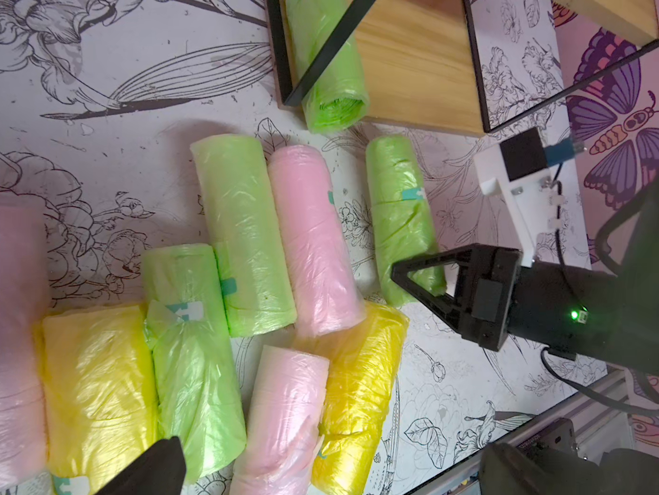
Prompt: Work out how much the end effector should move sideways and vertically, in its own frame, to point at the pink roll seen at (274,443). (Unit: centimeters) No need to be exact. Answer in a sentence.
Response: The in-plane displacement from the gripper axis to the pink roll seen at (274,443) amounts to 4 cm to the left and 10 cm down.

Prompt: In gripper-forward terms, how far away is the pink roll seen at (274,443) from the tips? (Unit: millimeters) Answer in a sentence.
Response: Ignoring sideways offset, the pink roll seen at (274,443) is ahead of the fingertips along the approach axis by 84 mm.

